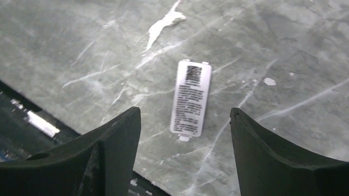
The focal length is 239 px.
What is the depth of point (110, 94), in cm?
18.9
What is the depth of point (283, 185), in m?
0.060
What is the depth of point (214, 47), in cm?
16.7
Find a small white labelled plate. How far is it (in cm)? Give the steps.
Position in the image: (191, 98)
Endpoints: (173, 99), (206, 102)
Apparent size = sqrt((206 - 173)**2 + (102 - 99)**2) = 33 px
True size ~ 2.6 cm
Depth = focal length * true size / apparent size = 239 * 2.6 / 33 = 18.8 cm
